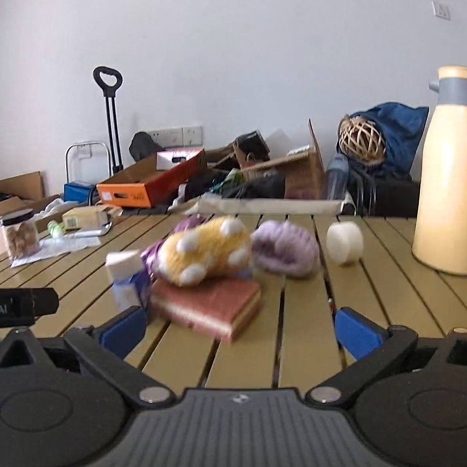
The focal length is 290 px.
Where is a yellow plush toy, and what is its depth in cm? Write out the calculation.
Pixel: (204, 250)
Opposite edges: (156, 265), (250, 238)
Apparent size = √((250 − 156)² + (265 − 238)²) = 98 px
Physical size ≈ 10.3 cm
Distance = focal length × physical size / apparent size = 290 × 10.3 / 98 = 30.5 cm
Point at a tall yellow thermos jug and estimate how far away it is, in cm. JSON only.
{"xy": [458, 177], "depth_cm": 32.1}
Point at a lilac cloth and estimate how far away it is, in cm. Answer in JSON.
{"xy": [286, 252], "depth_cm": 38.2}
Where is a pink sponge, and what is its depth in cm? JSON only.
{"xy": [208, 304], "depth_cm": 27.2}
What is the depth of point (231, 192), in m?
0.755
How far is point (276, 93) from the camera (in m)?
1.101
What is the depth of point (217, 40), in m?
1.048
